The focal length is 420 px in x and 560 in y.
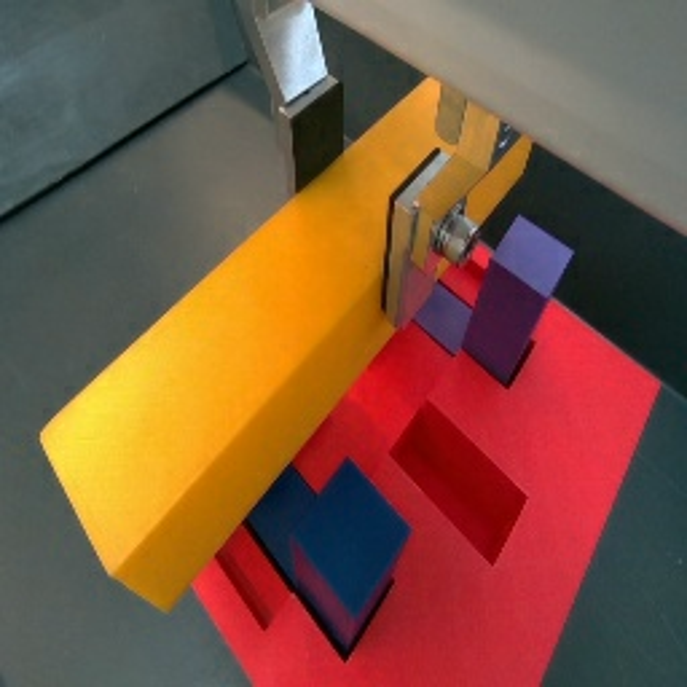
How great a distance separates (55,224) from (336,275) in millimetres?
346

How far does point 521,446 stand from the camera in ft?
0.716

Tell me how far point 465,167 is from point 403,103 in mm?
67

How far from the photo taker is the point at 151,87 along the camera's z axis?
421mm

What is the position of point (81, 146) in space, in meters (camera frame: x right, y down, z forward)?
(-0.239, -0.139, 0.390)

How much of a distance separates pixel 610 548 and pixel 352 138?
1.105 feet

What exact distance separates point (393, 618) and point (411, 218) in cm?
13.7

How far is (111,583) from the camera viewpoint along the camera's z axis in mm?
236

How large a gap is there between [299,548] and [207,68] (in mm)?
432

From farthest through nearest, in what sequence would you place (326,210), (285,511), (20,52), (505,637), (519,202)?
(20,52) → (519,202) → (285,511) → (505,637) → (326,210)

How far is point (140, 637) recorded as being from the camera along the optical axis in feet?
0.737

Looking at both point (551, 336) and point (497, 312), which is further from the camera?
point (551, 336)

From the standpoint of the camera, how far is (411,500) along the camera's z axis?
8.07 inches

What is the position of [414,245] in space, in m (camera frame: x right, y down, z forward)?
(0.021, -0.020, 0.112)

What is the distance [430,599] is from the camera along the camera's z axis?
18.5cm

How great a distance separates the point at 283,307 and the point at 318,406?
0.086 feet

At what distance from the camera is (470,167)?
0.106m

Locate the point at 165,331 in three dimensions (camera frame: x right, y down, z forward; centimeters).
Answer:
(-4.6, -0.2, 11.4)

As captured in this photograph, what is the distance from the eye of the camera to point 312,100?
0.126m

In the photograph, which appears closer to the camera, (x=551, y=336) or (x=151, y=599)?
(x=151, y=599)

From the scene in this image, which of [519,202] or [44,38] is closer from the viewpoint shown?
[519,202]

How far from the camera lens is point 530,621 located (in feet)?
0.595

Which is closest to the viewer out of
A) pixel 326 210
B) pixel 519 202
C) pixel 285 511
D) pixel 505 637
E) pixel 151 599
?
pixel 151 599
